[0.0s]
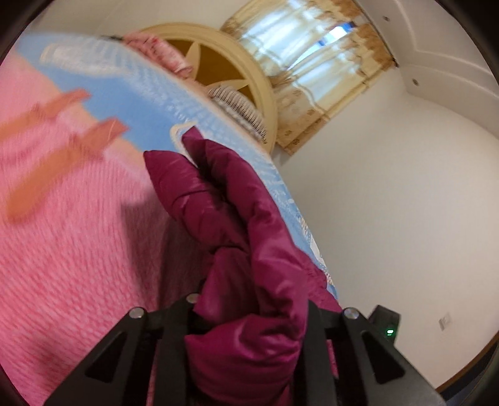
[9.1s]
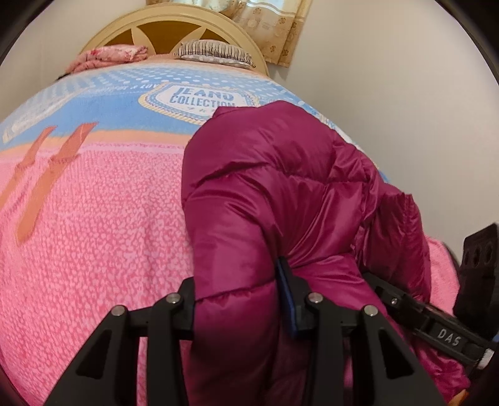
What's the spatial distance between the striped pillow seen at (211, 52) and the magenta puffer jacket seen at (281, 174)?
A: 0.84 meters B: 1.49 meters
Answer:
B
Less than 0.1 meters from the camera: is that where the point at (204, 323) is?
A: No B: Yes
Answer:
B
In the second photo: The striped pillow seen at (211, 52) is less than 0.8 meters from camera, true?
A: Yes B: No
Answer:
B
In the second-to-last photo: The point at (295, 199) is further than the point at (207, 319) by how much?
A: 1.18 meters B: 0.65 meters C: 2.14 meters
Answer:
C
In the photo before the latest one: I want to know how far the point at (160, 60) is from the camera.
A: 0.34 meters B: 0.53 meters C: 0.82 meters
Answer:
C
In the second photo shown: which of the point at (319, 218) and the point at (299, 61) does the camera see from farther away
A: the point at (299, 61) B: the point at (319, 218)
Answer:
A
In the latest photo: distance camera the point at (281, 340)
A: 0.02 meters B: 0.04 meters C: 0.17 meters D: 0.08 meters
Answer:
D
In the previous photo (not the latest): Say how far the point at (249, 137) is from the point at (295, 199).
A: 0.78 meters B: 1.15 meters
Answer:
B
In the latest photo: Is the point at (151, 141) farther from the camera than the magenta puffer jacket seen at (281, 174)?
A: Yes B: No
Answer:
A
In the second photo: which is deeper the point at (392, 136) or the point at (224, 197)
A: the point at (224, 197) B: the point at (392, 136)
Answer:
B
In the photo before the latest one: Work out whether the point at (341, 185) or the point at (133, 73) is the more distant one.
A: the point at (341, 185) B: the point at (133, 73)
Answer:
A
